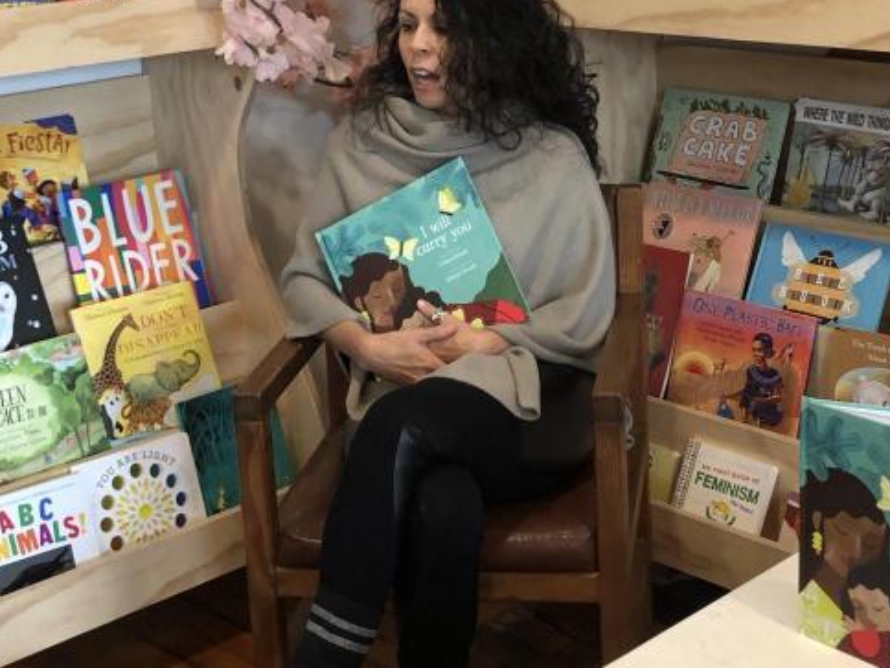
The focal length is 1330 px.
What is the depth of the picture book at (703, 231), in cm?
240.4
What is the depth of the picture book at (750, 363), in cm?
231.6
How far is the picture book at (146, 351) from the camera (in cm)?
233.4
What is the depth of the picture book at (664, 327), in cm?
243.9
